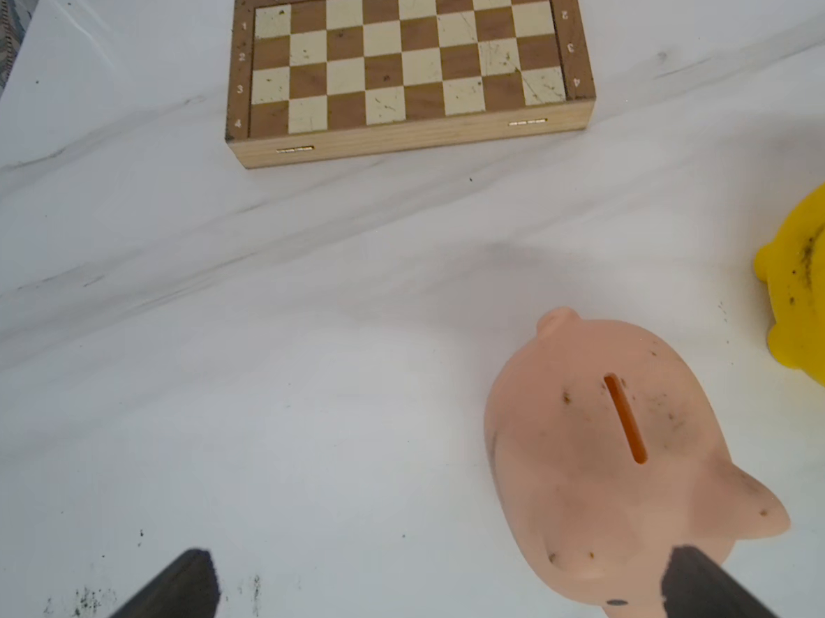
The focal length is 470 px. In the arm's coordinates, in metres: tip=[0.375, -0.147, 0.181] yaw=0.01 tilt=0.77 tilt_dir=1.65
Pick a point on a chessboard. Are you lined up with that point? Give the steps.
Chessboard: pixel (408, 58)
Going straight down, the gripper lands at: (463, 507)
Offset right in the image ≈ -0.031 m
Offset up in the image ≈ 0.261 m
Image right, in the arm's axes = (cos(yaw), sin(yaw)) = (cos(0.01), sin(0.01)) = (1.000, 0.010)
Image up, in the arm's axes = (-sin(yaw), cos(yaw)) = (-0.010, 1.000)
Move = offset right * image right + offset up * image up = -0.031 * (1.000, 0.010) + 0.261 * (-0.010, 1.000) = (-0.034, 0.261) m
Goal = tip + move = (0.375, -0.147) + (-0.034, 0.261) = (0.341, 0.114) m
Length of the move = sqrt((-0.034)^2 + 0.261^2) = 0.263 m
Lined up (within 0.02 m)? 0.263 >= 0.02, so no
